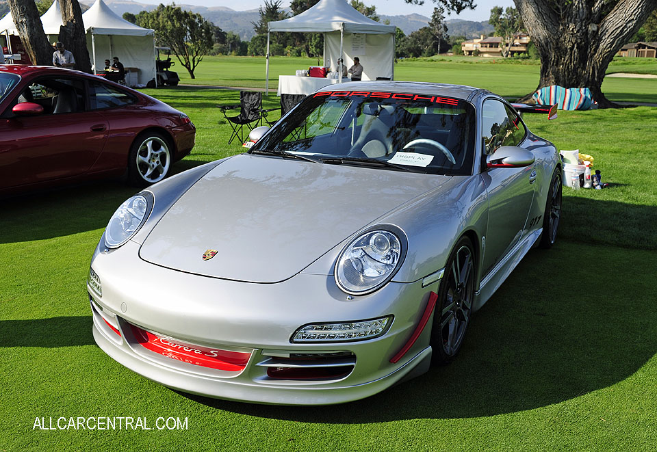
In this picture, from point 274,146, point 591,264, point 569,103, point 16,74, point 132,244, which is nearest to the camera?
point 132,244

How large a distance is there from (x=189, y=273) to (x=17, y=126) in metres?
4.03

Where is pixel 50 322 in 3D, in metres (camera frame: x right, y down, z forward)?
(-1.68, 0.58, 3.70)

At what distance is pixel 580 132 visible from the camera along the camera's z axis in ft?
45.8

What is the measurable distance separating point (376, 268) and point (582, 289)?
2415 millimetres

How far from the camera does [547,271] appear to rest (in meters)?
4.86

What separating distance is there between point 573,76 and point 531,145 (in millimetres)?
16430

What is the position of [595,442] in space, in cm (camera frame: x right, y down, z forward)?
(115, 93, 264)

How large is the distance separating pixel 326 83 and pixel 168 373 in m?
15.4

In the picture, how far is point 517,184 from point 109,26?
2475cm

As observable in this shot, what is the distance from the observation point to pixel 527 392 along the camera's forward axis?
119 inches

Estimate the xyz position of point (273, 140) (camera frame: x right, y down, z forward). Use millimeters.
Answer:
(-384, -596, 4273)

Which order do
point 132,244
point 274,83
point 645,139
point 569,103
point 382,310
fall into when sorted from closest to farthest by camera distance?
point 382,310 < point 132,244 < point 645,139 < point 569,103 < point 274,83

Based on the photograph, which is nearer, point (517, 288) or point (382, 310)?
point (382, 310)

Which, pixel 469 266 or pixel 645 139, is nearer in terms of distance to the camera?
pixel 469 266

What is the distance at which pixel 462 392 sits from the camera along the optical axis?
3014 mm

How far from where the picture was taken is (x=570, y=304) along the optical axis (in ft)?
13.7

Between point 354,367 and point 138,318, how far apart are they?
3.18 feet

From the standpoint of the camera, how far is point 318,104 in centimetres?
440

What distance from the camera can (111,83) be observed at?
6.90 m

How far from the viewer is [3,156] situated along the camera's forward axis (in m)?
5.68

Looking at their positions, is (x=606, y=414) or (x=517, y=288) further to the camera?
(x=517, y=288)

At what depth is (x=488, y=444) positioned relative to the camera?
2598mm
